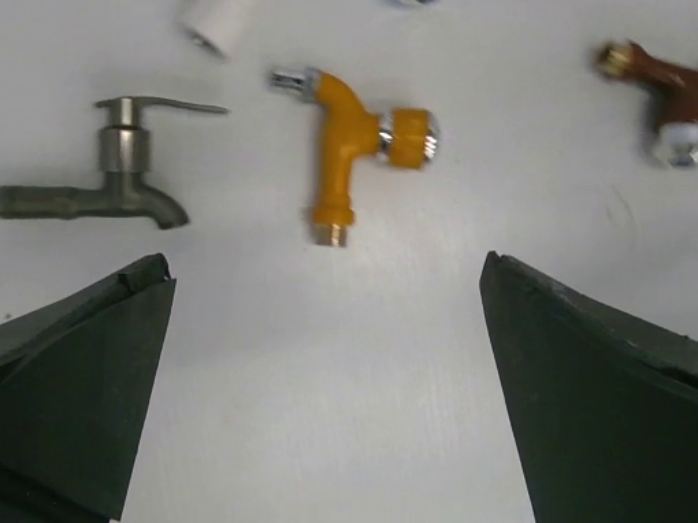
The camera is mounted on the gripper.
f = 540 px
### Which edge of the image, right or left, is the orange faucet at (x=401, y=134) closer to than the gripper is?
right

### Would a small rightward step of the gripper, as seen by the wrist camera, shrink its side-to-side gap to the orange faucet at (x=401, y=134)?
yes

